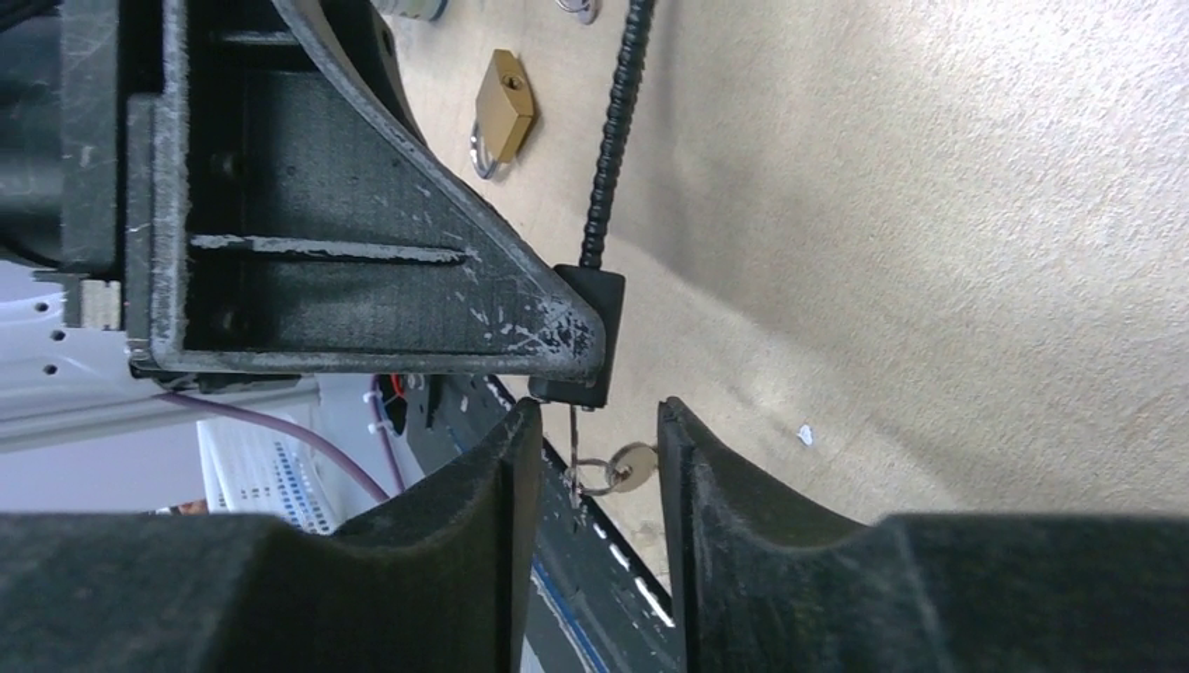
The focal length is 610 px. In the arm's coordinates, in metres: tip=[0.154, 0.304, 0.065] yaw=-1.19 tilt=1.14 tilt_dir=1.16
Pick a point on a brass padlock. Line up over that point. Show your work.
Brass padlock: at (505, 108)
Going straight down, the gripper lands at: (756, 378)
Gap right in the image ≈ -0.129 m
Gap up in the image ≈ 0.094 m
Image right, in the arm's axes = (cos(yaw), sin(yaw)) = (cos(-1.19), sin(-1.19)) = (0.372, -0.928)
Image up, in the arm's axes = (-sin(yaw), cos(yaw)) = (0.928, 0.372)
Move = gap right × image right + gap up × image up = -0.129 × (0.372, -0.928) + 0.094 × (0.928, 0.372) = (0.039, 0.155) m
New position = tip + move = (0.154, 0.304) + (0.039, 0.155) = (0.193, 0.459) m
Distance to move = √(0.039² + 0.155²) = 0.160 m
Lined up before moving (within 0.02 m)? 0.160 ≥ 0.02, so no
